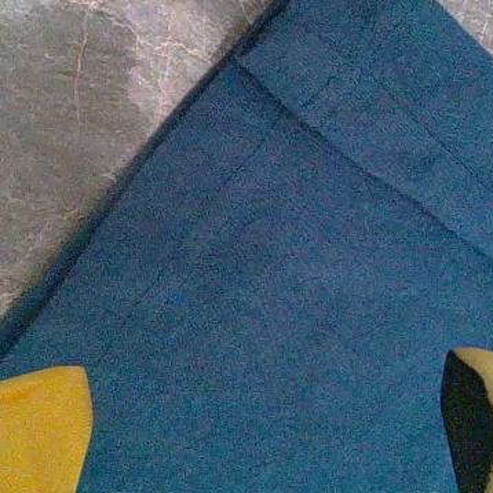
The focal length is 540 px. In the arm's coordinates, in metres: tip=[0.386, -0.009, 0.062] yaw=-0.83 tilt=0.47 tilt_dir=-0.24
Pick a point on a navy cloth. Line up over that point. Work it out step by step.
Navy cloth: pixel (351, 211)
Where the gripper would land: (194, 282)
Gap right in the picture ≈ 0.044 m
Gap up in the picture ≈ 0.014 m
Picture right, in the arm's axes = (cos(yaw), sin(yaw)) = (cos(-0.83), sin(-0.83)) = (0.675, -0.738)
Picture up, in the arm's axes = (-sin(yaw), cos(yaw)) = (0.738, 0.675)
Move = gap right × picture right + gap up × picture up = 0.044 × (0.675, -0.738) + 0.014 × (0.738, 0.675) = (0.040, -0.023) m
New position = tip + move = (0.386, -0.009) + (0.040, -0.023) = (0.426, -0.032) m
Distance to move = √(0.040² + (-0.023)²) = 0.046 m
Lined up to begin with (within 0.02 m)? 0.046 ≥ 0.02, so no
